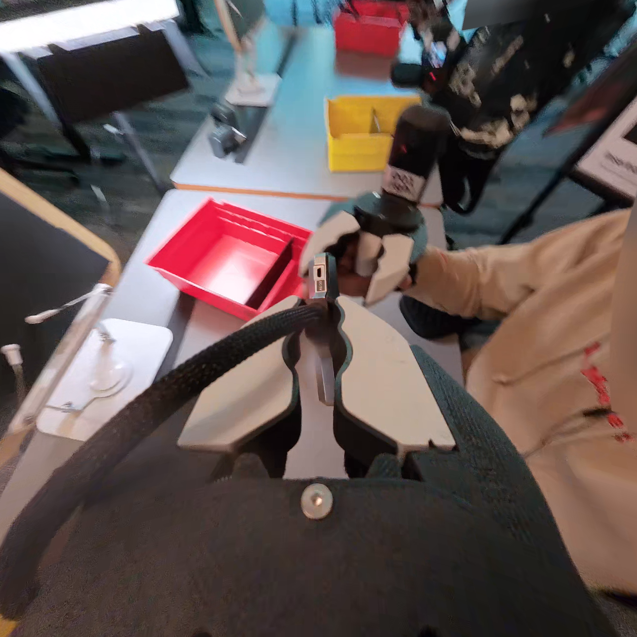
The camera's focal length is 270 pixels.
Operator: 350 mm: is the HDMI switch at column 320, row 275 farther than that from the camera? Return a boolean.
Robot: false
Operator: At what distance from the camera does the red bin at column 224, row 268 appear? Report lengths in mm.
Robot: It's roughly 628 mm from the lens.
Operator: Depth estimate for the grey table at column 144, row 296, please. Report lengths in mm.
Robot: Looks like 598 mm.
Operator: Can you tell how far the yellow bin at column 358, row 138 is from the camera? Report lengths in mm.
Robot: Roughly 684 mm from the viewpoint.
